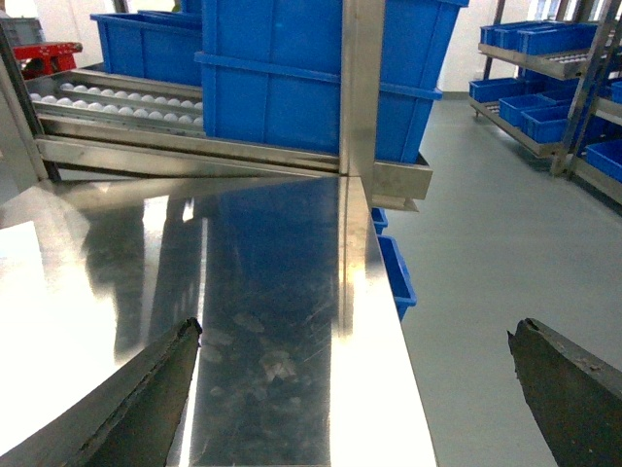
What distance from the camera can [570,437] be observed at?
80 mm

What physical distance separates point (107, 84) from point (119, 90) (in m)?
0.040

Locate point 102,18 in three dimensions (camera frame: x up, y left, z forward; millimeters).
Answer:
(602, 579, 1045)

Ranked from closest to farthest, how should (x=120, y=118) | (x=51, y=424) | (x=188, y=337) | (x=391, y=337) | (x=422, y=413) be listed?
(x=51, y=424), (x=188, y=337), (x=422, y=413), (x=391, y=337), (x=120, y=118)

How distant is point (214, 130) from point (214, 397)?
62.5cm

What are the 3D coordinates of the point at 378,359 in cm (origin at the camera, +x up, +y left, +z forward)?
(-10.8, -5.6, 36.0)

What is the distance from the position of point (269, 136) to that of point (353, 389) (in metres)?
0.610

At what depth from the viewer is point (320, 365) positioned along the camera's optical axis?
1.160ft

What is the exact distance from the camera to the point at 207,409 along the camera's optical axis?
31.3 centimetres

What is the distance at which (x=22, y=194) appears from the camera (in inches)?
26.74

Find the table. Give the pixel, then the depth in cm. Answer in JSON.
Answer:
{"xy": [282, 291], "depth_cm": 45.0}

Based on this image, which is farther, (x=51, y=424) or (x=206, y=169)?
(x=206, y=169)

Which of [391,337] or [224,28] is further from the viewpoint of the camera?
[224,28]

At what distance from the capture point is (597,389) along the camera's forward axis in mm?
71

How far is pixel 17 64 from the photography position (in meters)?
0.670

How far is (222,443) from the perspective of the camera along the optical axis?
288 mm

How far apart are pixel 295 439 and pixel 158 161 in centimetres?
62.2

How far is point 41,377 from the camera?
1.114 ft
